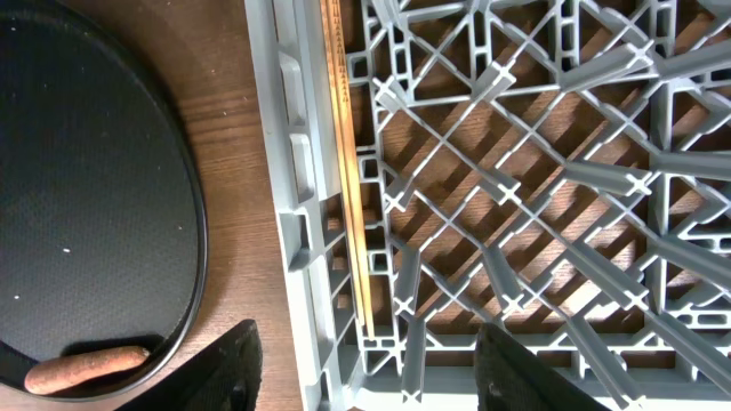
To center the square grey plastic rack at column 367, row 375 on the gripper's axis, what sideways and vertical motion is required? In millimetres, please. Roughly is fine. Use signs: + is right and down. +3, +169
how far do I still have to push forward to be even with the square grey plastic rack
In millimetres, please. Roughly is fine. 135
